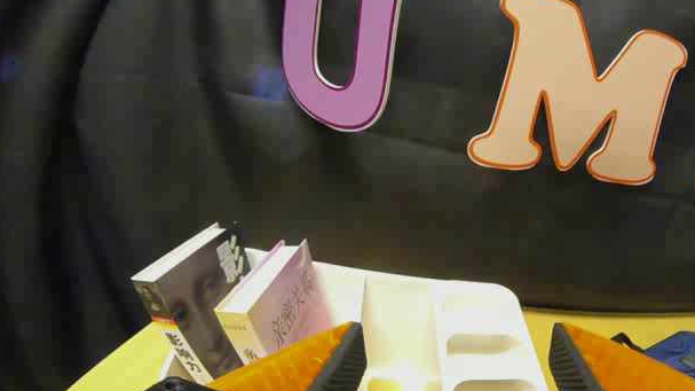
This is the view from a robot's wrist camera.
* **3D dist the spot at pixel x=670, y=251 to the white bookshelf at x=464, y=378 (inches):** 21.6
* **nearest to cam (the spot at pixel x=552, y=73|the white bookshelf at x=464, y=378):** white bookshelf at x=464, y=378
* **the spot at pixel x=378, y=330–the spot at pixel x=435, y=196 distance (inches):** 10.1
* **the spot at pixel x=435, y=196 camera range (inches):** 22.6
